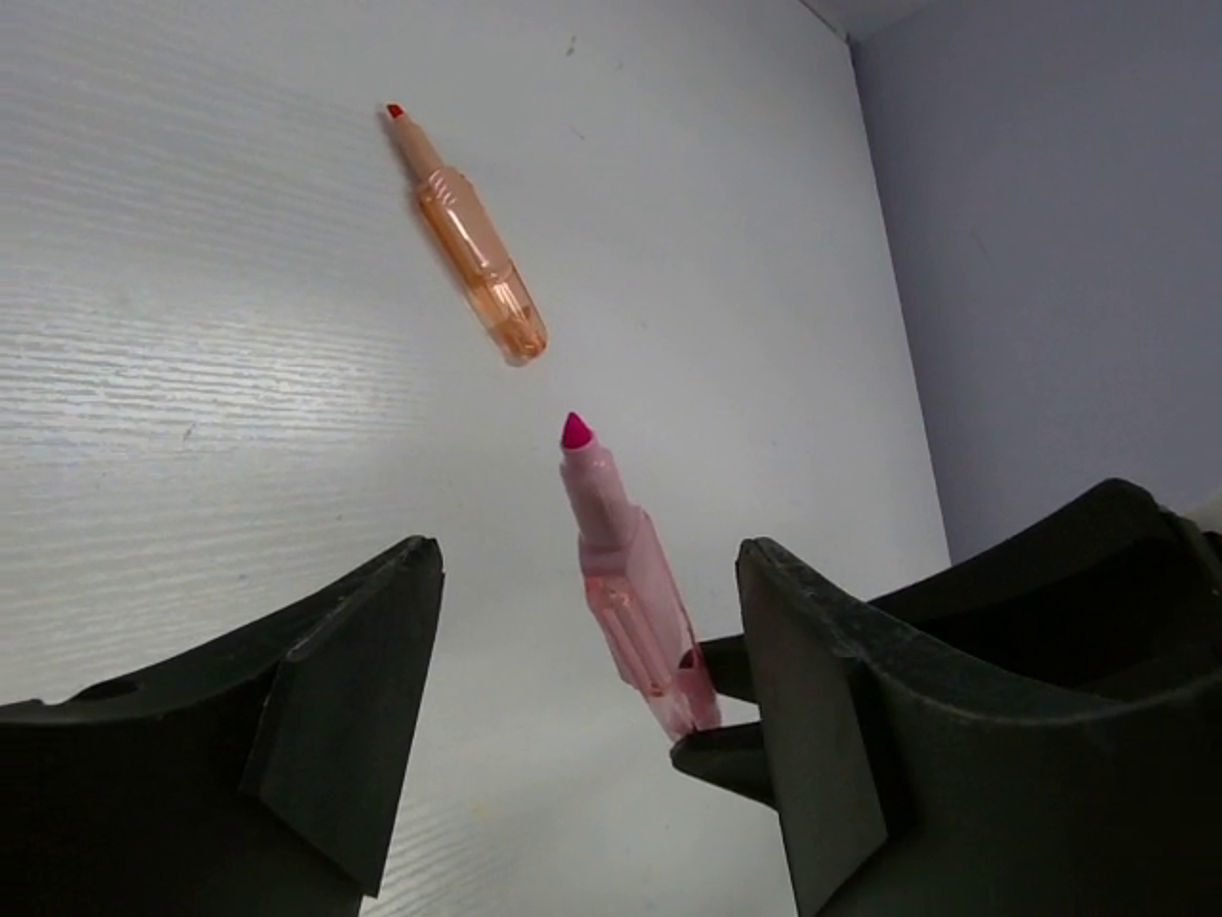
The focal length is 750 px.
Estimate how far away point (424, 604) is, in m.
0.140
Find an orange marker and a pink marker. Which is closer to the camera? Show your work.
Orange marker: pixel (451, 209), depth: about 30.9 cm
Pink marker: pixel (634, 600), depth: about 15.4 cm
Comparison: 15.4 < 30.9
Closer to the camera: pink marker
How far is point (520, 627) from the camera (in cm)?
31.1
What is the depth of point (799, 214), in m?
0.599
